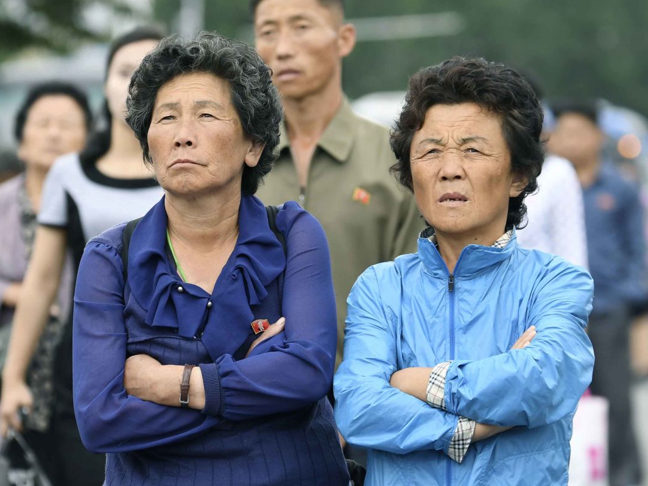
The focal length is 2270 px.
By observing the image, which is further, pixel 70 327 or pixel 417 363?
pixel 70 327

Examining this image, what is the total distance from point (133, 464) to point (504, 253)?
1.23 meters

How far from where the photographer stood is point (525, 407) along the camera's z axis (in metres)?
5.98

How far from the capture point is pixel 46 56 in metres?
47.7

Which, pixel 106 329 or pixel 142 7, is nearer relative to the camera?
pixel 106 329

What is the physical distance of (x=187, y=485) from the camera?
6.13m

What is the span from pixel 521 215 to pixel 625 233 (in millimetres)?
10390

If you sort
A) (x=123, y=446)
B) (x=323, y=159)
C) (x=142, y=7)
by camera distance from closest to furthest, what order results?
(x=123, y=446) → (x=323, y=159) → (x=142, y=7)

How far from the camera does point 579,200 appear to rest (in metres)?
11.4

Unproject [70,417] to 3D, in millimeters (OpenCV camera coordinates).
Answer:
(-1183, 814, 10577)

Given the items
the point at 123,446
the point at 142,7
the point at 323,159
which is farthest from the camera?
the point at 142,7

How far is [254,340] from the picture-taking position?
6.50m

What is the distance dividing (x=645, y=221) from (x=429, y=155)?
11870 mm

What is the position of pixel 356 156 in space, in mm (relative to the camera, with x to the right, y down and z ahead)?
(133, -352, 9266)

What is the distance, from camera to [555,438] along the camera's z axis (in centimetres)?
627

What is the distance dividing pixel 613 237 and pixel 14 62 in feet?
154

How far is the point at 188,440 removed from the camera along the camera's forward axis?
6250 millimetres

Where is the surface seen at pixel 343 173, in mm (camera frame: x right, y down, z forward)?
(80, -279, 9141)

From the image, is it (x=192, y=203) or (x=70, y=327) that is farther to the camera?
(x=70, y=327)

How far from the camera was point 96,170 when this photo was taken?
9.74m

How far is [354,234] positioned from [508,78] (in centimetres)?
216

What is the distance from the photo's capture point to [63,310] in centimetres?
1076

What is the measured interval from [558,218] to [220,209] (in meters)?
4.40
